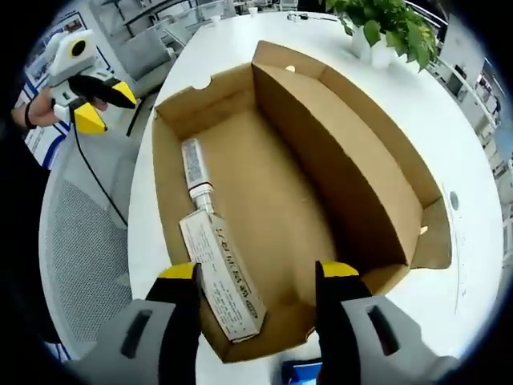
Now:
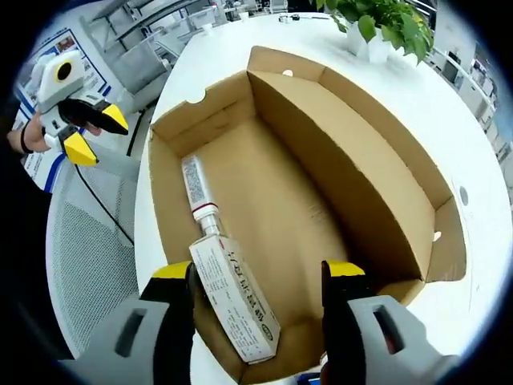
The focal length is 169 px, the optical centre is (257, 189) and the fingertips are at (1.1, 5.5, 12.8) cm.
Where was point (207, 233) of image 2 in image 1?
[199, 209]
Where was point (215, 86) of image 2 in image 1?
[220, 74]
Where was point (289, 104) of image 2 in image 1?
[290, 97]
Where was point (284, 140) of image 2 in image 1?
[281, 131]
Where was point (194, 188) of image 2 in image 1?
[192, 168]
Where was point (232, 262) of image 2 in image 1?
[220, 238]
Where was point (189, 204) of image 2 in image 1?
[186, 183]
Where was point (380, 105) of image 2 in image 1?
[377, 106]
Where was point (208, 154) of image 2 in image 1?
[208, 138]
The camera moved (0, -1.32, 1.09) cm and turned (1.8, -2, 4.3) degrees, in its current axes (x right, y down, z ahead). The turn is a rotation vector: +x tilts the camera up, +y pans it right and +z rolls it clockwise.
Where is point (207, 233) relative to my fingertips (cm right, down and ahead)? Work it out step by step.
Match in image 1: (199, 209)
Lens distortion: too large to triangulate
Depth by eye ≈ 17.6 cm
Right of the camera ≈ -5.5 cm
Down from the camera ≈ 4.8 cm
Offset = (right, down, depth) - fingertips = (-5.5, 4.8, 17.6) - (1.1, 5.5, 12.8) = (-6.6, -0.7, 4.8) cm
Between the fingers? no
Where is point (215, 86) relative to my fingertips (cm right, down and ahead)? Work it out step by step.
Match in image 1: (220, 74)
Lens distortion: too large to triangulate
Depth by eye ≈ 18.1 cm
Right of the camera ≈ -5.4 cm
Down from the camera ≈ -13.2 cm
Offset = (right, down, depth) - fingertips = (-5.4, -13.2, 18.1) - (1.1, 5.5, 12.8) = (-6.5, -18.7, 5.3) cm
Between the fingers? no
